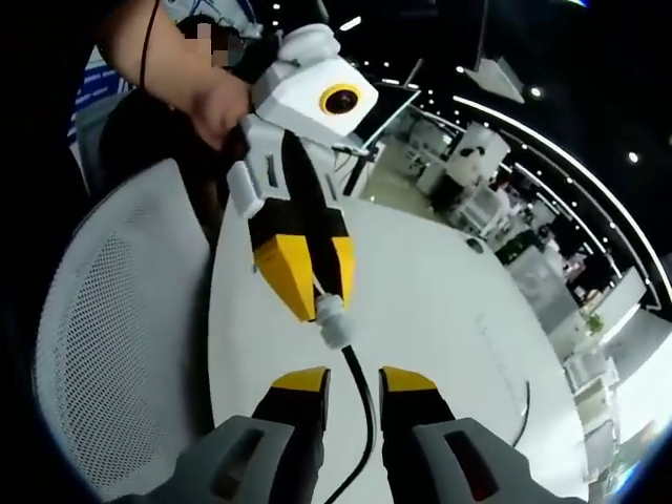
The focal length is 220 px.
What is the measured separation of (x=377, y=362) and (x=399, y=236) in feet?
1.29

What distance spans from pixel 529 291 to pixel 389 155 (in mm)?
4429

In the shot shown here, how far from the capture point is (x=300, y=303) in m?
0.11

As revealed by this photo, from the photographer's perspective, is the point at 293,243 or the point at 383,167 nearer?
the point at 293,243

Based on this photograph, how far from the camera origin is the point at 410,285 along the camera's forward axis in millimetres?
475

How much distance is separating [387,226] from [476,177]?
10.257 ft

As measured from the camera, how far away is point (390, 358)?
316mm

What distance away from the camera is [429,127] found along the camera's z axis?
14.161 feet

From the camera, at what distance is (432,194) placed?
356.5 centimetres

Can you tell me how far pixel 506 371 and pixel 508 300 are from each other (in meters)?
0.39

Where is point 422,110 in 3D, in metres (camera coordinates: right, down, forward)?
(1.921, -3.740, 4.379)

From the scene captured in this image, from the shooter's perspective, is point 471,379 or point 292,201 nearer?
point 292,201

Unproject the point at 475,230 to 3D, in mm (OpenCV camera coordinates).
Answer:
(1645, -382, 2464)

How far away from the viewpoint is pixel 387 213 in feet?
2.28

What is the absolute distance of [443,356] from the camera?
0.36m

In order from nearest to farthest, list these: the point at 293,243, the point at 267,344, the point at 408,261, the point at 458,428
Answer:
the point at 458,428
the point at 293,243
the point at 267,344
the point at 408,261

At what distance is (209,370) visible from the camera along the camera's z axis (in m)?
0.20

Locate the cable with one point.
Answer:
[369,417]
